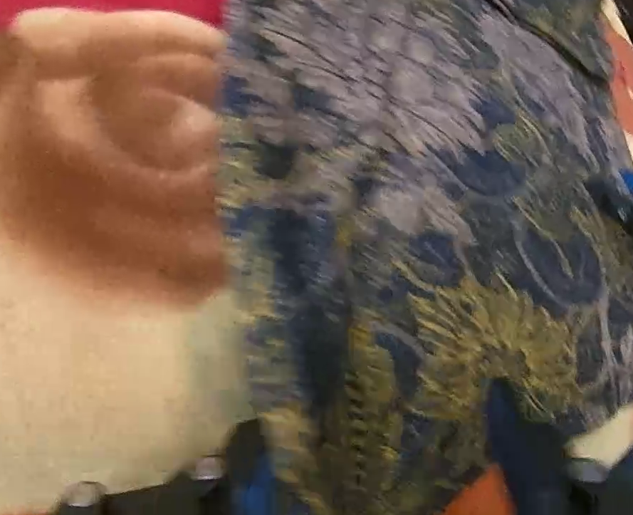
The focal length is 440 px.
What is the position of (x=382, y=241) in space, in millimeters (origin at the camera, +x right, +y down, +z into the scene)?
(24, -6, 159)

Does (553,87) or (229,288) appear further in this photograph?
(553,87)

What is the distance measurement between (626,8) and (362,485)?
1.572 metres

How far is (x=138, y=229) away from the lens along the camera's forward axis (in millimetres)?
111

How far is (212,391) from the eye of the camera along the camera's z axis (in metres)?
0.109

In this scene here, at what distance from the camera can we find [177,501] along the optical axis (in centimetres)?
7.2

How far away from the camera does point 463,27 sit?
0.257 meters

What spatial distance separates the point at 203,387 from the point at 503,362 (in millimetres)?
124

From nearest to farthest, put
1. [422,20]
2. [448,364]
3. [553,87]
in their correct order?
[448,364]
[422,20]
[553,87]

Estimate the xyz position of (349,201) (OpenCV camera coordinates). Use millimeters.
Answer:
(12, -20, 157)

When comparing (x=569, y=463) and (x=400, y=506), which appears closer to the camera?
(x=569, y=463)

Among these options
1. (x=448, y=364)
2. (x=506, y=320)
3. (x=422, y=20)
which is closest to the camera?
(x=448, y=364)

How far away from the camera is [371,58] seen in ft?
0.641

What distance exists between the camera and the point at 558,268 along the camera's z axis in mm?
209

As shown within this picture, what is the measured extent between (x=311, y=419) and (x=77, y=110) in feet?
0.371

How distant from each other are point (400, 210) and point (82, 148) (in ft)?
0.388

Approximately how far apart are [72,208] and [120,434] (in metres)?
0.058

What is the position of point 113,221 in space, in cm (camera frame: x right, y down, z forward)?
(-5.5, -1.0, 10.8)

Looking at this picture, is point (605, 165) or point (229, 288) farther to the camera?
point (605, 165)

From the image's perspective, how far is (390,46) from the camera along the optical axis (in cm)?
20.8

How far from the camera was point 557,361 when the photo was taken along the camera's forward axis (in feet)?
0.599

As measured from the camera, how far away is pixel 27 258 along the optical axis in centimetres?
9.2

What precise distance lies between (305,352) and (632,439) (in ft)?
0.847
